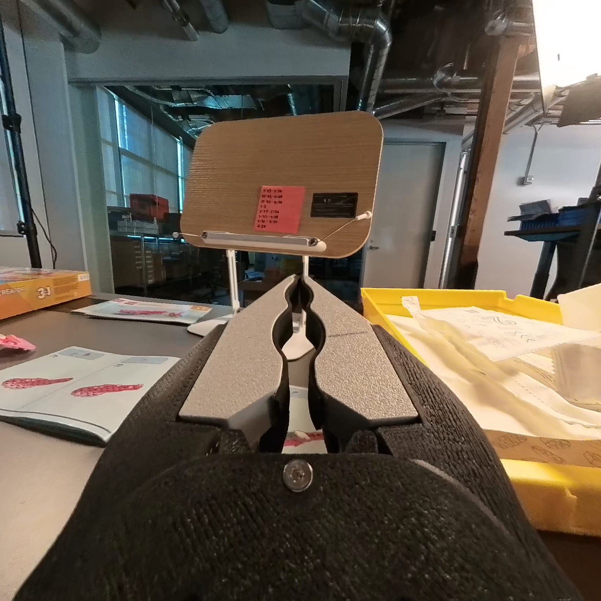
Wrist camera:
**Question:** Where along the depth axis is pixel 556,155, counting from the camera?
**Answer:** About 3.87 m

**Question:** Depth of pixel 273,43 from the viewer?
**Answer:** About 2.38 m

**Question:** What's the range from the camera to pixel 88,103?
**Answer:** About 2.86 m

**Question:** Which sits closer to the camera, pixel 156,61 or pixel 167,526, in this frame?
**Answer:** Pixel 167,526

